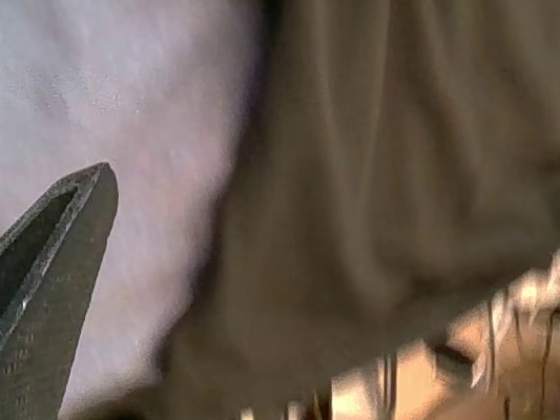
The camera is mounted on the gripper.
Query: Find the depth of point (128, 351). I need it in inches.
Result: 8
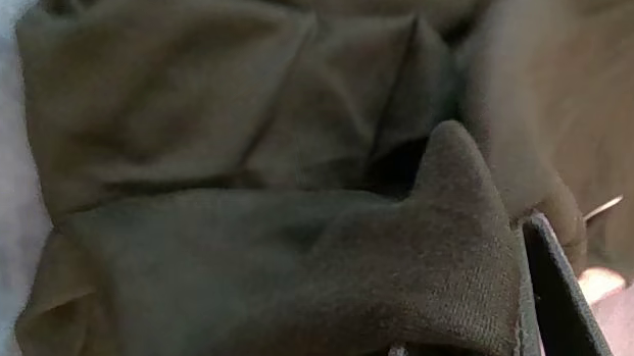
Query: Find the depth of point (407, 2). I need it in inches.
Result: 11
